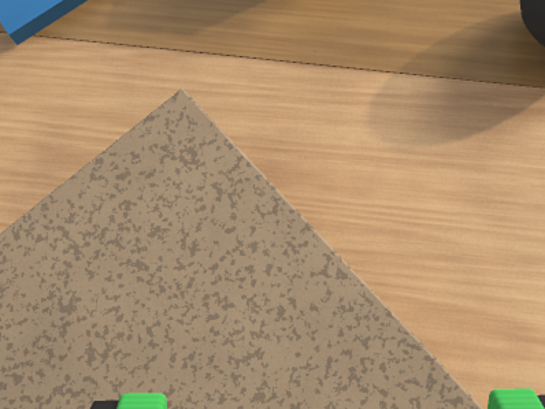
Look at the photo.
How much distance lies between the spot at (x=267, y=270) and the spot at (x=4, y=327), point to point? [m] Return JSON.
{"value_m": 0.082}
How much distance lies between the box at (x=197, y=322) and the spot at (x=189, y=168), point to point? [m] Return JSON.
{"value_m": 0.049}
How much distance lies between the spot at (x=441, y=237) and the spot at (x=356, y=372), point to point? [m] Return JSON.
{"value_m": 0.071}
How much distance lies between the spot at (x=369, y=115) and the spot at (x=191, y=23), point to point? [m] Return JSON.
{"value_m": 0.083}
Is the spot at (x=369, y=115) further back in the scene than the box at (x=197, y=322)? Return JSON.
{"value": true}
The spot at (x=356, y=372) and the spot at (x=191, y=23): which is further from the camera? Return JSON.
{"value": "spot at (x=191, y=23)"}
